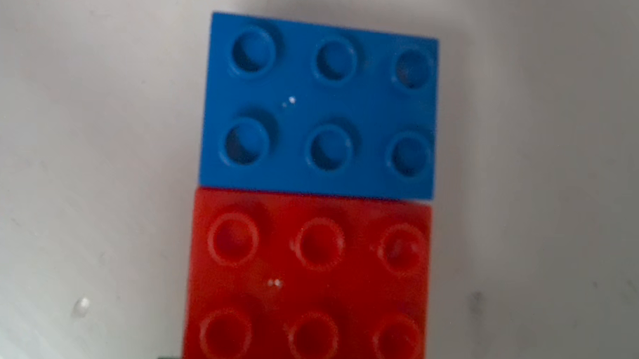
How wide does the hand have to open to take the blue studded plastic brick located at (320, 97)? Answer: Measured across, the blue studded plastic brick located at (320, 97) comes to 2.8 cm.
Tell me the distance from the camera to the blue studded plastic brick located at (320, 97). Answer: The distance between the lens and the blue studded plastic brick located at (320, 97) is 8.3 cm.
